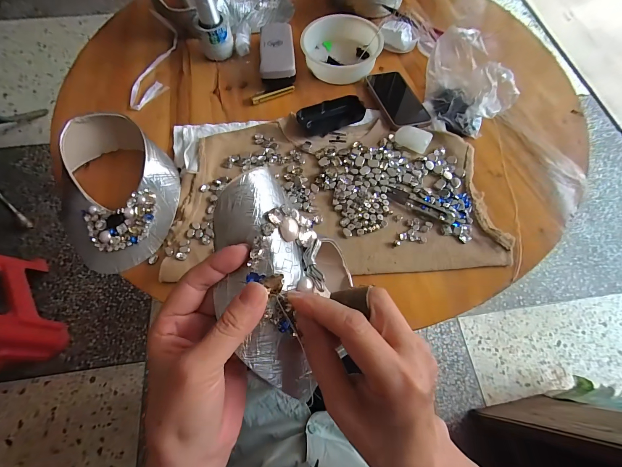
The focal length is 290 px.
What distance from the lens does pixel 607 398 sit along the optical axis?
2.465 ft

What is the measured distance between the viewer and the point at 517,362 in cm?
99.4

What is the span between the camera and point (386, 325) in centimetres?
16.9

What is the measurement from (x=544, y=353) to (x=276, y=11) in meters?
1.297

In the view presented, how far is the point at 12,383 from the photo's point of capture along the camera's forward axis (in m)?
0.957

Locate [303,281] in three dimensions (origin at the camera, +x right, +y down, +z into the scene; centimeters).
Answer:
(-0.5, 3.4, 20.7)

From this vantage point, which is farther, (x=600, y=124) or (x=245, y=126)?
(x=600, y=124)

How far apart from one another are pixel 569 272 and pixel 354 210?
1.167 m

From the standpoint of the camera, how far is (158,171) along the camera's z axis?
0.421 metres

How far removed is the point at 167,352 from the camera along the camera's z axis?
0.581 ft

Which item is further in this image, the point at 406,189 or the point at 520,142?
the point at 520,142

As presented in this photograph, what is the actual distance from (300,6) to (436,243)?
0.604 metres

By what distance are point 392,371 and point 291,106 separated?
49.0 cm

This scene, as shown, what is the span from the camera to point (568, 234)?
1193 millimetres

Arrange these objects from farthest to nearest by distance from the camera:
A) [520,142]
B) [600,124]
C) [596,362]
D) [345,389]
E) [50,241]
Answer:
[600,124], [50,241], [596,362], [520,142], [345,389]

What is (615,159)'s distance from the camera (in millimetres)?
1291

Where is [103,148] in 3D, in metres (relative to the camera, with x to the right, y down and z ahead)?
(-0.334, -0.136, 0.472)

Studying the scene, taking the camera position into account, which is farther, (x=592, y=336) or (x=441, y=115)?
(x=592, y=336)

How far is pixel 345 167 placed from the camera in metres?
0.450

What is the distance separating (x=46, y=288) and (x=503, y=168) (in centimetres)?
146.4

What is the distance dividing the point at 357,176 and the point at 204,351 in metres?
0.348

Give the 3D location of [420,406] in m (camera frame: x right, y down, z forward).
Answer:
(0.058, 0.092, 0.156)

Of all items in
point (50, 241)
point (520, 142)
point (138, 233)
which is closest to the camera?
point (138, 233)
